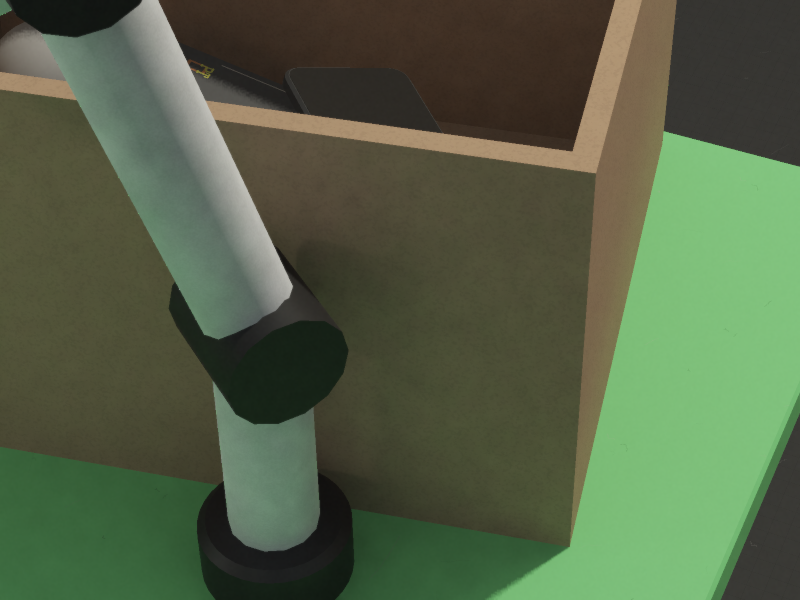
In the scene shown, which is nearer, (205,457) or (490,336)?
(490,336)

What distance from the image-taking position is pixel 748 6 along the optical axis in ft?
9.302

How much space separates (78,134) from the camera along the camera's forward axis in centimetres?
79.3

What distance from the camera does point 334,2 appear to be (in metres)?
1.079

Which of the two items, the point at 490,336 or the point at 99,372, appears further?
the point at 99,372

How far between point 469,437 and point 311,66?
1.079ft

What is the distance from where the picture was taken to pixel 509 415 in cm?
84.4

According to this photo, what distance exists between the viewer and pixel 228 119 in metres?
0.770

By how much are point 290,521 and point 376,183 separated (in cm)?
16.0

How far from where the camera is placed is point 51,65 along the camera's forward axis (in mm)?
1066

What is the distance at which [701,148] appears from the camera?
43.39 inches

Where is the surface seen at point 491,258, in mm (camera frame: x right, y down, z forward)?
(37, -17, 785)

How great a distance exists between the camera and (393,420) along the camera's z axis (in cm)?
86.4

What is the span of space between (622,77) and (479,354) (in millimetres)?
130

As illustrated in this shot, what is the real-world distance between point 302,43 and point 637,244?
0.741 ft

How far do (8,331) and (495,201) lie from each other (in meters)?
0.251

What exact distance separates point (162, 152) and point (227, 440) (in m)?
0.172

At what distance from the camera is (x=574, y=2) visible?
1.042 meters

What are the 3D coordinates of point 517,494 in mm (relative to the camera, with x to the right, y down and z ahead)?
(53, 87, 878)

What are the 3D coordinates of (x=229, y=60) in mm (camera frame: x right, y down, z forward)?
(-98, -137, 1125)

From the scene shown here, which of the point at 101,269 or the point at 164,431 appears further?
the point at 164,431
